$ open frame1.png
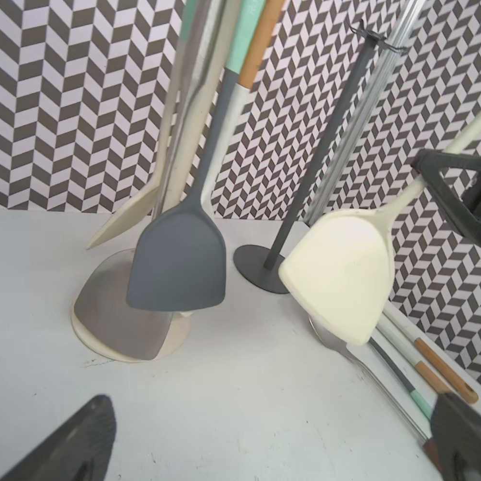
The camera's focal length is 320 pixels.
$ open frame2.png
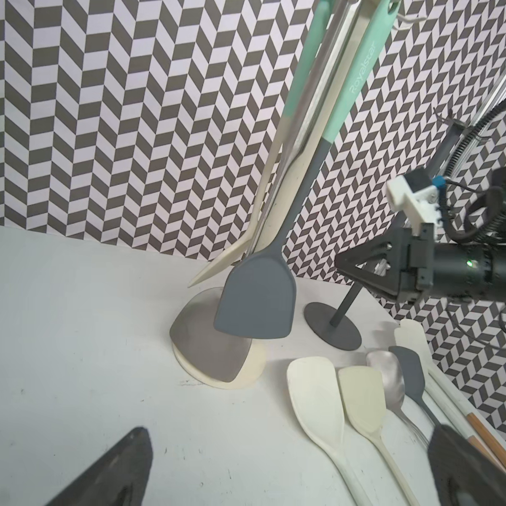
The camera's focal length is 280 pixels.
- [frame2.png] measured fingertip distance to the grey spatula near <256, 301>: 24 cm
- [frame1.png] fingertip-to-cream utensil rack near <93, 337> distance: 31 cm
